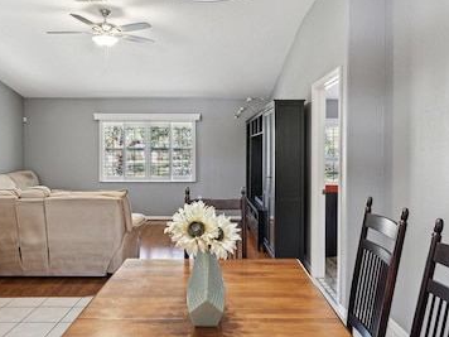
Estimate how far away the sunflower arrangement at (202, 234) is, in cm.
131.2
